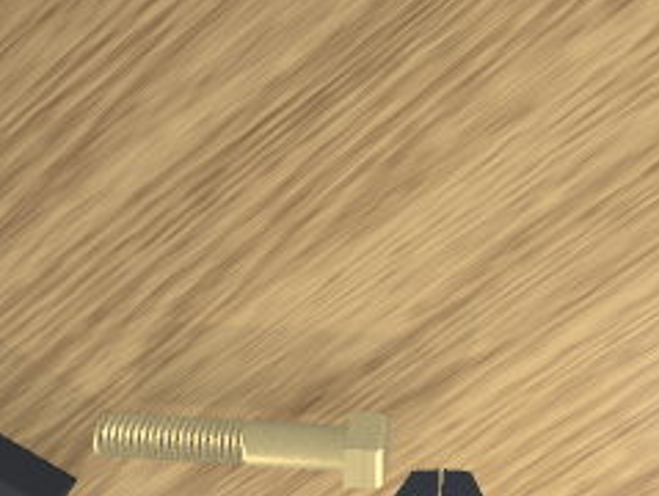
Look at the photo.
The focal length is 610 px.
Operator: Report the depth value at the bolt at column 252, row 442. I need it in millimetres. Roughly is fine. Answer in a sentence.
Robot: From the lens, the bolt at column 252, row 442 is about 264 mm away.
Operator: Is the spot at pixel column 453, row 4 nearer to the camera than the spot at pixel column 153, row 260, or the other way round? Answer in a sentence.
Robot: Between the spot at pixel column 153, row 260 and the spot at pixel column 453, row 4, the lens is nearest to the spot at pixel column 453, row 4.
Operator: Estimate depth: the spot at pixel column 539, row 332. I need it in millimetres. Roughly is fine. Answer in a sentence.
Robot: The distance between the lens and the spot at pixel column 539, row 332 is 250 mm.
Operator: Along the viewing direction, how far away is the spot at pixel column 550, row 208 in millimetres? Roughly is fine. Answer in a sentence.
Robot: The spot at pixel column 550, row 208 appears at a camera distance of 239 mm.
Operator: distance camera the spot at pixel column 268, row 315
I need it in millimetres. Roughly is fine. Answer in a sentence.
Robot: In camera coordinates, the spot at pixel column 268, row 315 has a depth of 277 mm.
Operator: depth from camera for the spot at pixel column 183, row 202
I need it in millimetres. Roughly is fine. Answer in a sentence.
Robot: The distance from the camera to the spot at pixel column 183, row 202 comes out to 275 mm.
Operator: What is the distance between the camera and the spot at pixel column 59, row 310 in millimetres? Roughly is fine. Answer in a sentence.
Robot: The spot at pixel column 59, row 310 appears at a camera distance of 298 mm.
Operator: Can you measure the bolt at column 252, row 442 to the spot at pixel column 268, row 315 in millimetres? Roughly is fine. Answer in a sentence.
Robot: The real-world distance between the bolt at column 252, row 442 and the spot at pixel column 268, row 315 is approximately 54 mm.
